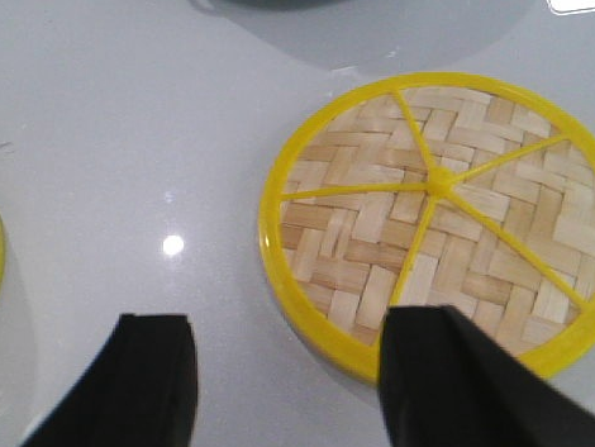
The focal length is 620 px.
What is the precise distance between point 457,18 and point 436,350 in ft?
1.452

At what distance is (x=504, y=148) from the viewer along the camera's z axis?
38.6 cm

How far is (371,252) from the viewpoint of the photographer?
360mm

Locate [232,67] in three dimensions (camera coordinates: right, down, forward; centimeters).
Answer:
(-5.2, -12.4, 48.9)

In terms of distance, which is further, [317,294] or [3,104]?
[3,104]

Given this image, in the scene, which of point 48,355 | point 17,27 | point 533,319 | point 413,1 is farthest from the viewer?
point 17,27

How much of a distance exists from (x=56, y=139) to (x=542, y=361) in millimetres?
366

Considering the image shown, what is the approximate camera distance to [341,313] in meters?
0.354

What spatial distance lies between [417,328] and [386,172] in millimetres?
283

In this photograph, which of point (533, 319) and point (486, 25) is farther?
point (486, 25)

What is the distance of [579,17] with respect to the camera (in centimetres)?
47.6

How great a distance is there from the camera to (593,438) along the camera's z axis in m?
0.074

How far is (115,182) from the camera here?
44.4 cm

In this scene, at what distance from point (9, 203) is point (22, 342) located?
11.0cm

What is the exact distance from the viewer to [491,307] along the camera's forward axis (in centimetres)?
34.2

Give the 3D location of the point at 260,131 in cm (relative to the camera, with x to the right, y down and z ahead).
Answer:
(-2.7, -6.8, 45.5)

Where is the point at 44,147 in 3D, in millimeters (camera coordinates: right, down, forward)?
(-193, -58, 468)

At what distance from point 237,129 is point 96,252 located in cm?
13.3

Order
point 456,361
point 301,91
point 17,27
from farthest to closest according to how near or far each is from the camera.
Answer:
point 17,27, point 301,91, point 456,361

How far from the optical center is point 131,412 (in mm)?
81

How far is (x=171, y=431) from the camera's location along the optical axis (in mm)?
86

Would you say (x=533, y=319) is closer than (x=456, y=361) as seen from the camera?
No

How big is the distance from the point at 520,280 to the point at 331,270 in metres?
0.103
